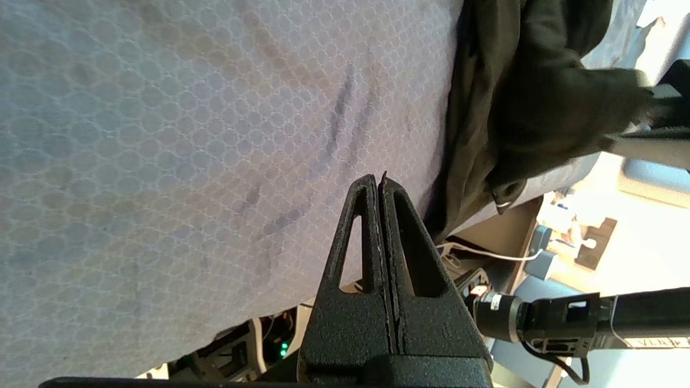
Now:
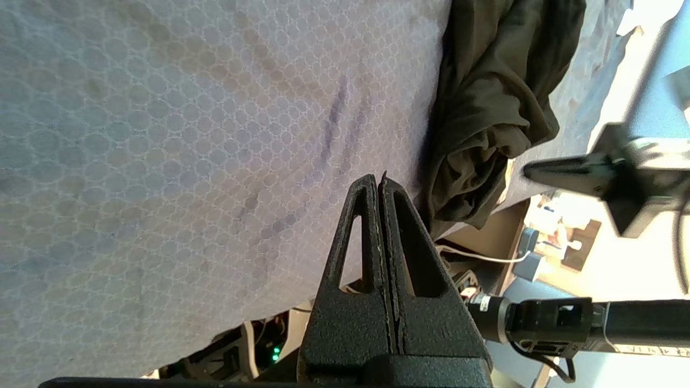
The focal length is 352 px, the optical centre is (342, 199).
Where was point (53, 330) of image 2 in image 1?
[44, 328]
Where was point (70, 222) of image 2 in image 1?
[59, 216]
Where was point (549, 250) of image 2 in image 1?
[562, 248]
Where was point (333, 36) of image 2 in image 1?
[339, 22]
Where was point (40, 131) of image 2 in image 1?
[23, 118]
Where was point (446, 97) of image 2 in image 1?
[458, 88]
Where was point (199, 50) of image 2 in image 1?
[195, 34]
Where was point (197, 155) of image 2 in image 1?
[194, 146]
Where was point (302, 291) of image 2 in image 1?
[307, 288]
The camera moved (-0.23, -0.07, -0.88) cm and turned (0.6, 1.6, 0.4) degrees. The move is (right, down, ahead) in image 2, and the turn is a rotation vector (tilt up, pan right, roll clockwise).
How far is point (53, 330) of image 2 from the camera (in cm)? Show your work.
In image 1: (44, 328)
Lens distortion: small
With the camera's turn undone = (44, 328) rotated by (-0.6, -1.6, -0.4) degrees = (26, 338)
Disparity in x = 26 - 53 = -27 px
Pixels from centre = 26 - 342 = -316 px
Depth = (focal length * move right - pixels from centre * move ahead) / disparity = (352 * (-0.23) - (-316) * (-0.88)) / (-27) = (-80.96 - 278.08) / (-27) = -359.04 / (-27) = 13.3 cm
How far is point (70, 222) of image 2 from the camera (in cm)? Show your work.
In image 1: (59, 216)
Lens distortion: small
With the camera's turn undone = (59, 216) rotated by (-0.6, -1.6, -0.4) degrees = (42, 222)
Disparity in x = 42 - 70 = -28 px
Pixels from centre = 42 - 342 = -300 px
Depth = (focal length * move right - pixels from centre * move ahead) / disparity = (352 * (-0.23) - (-300) * (-0.88)) / (-28) = (-80.96 - 264) / (-28) = -344.96 / (-28) = 12.3 cm
